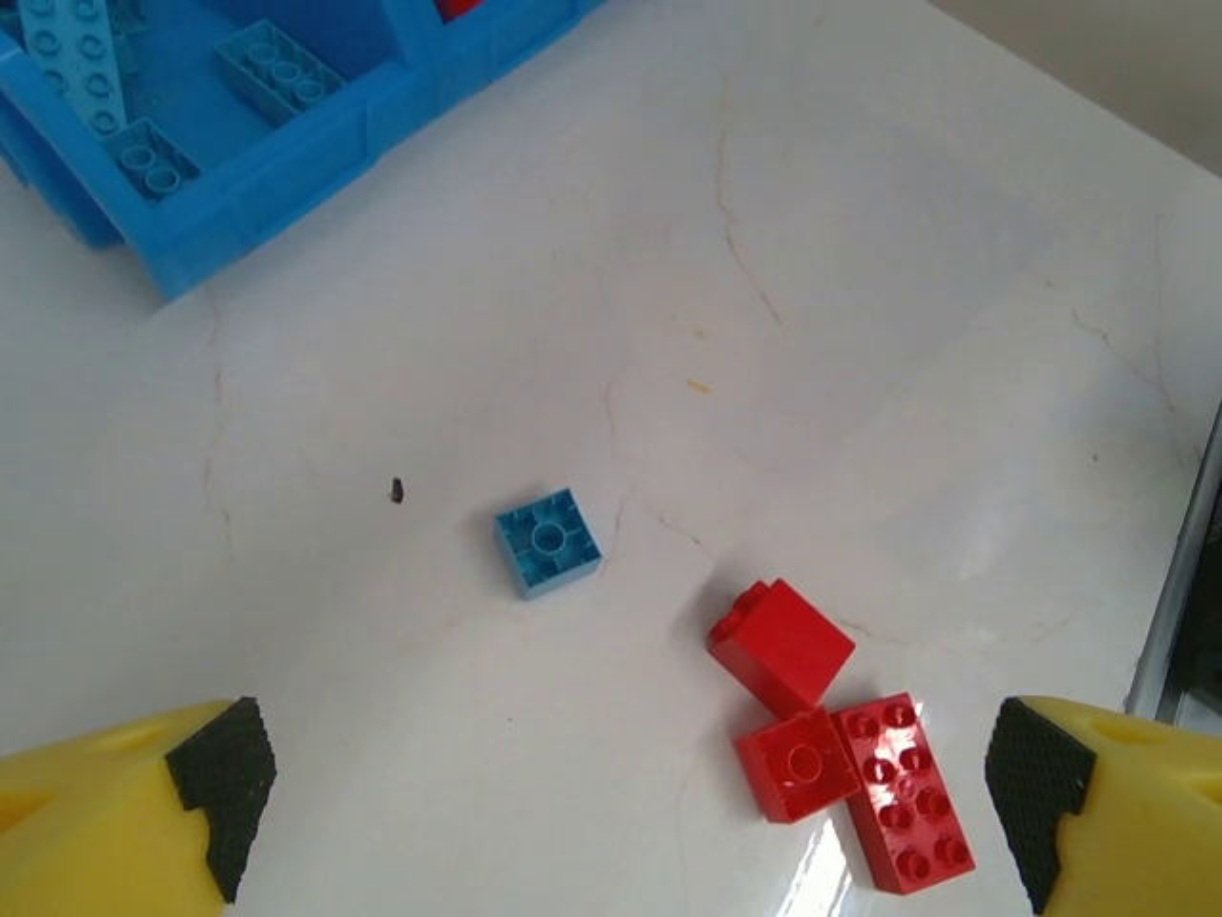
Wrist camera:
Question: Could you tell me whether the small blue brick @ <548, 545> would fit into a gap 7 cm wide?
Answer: Yes.

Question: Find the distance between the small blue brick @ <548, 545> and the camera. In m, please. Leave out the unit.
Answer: 0.293

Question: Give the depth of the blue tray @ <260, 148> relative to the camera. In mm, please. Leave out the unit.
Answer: 298

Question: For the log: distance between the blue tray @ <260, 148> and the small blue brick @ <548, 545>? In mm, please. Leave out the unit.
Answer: 196

